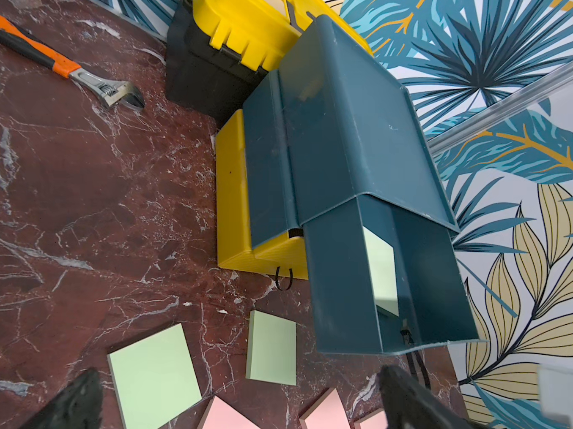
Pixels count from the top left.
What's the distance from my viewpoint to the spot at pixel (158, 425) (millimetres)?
Around 254 millimetres.
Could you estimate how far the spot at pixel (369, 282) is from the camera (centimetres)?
The camera is 21.6 centimetres from the spot at pixel (369, 282).
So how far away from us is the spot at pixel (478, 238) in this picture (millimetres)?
The camera is 811 millimetres from the spot at pixel (478, 238).
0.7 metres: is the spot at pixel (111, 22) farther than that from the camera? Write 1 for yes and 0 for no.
0
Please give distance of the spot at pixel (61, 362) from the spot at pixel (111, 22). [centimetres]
roughly 43.0 centimetres
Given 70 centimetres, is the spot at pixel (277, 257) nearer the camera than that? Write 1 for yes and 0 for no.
1
